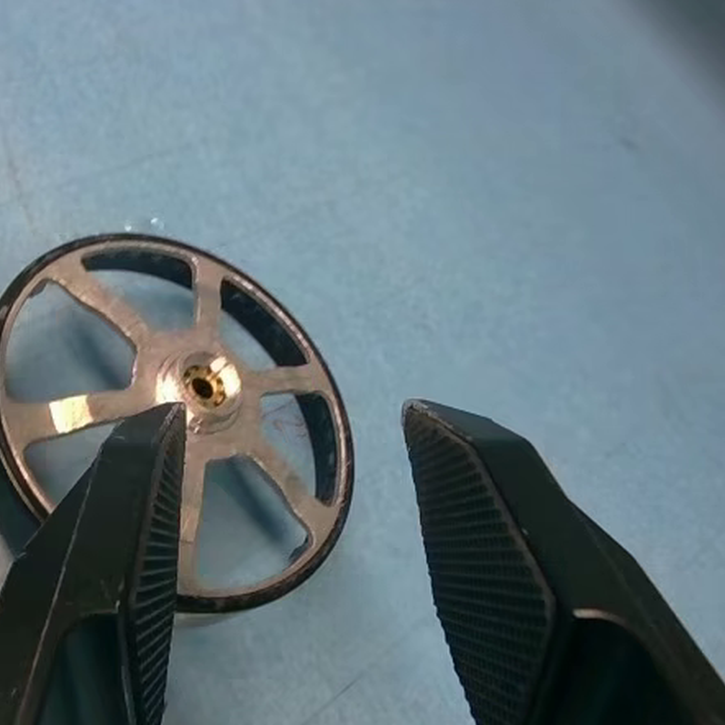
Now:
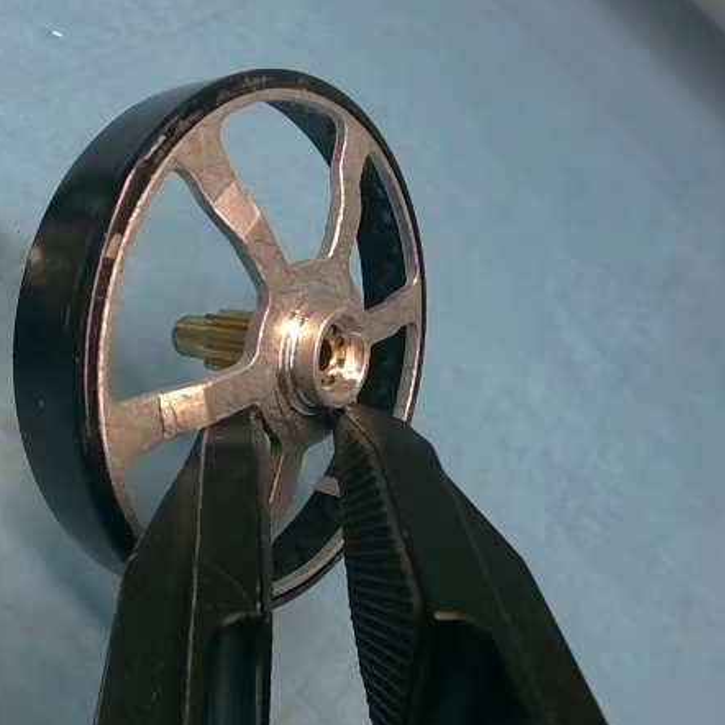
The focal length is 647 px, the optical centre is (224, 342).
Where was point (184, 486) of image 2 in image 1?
on the gripper
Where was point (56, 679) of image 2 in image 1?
out of view
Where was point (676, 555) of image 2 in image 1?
out of view
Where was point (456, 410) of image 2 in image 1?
hidden
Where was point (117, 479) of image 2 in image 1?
on the gripper
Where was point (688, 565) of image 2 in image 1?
out of view
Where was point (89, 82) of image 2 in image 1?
hidden
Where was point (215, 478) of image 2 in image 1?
on the gripper
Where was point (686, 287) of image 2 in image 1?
out of view
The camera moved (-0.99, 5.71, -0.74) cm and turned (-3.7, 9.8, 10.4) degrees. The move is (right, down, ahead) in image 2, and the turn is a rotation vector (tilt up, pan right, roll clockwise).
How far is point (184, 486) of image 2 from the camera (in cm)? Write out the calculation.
Match in image 1: it moves with the camera, so can't triangulate
Depth ~ 7.6 cm
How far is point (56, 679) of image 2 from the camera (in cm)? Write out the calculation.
Match in image 1: out of view, so can't triangulate
Depth ~ 12.8 cm
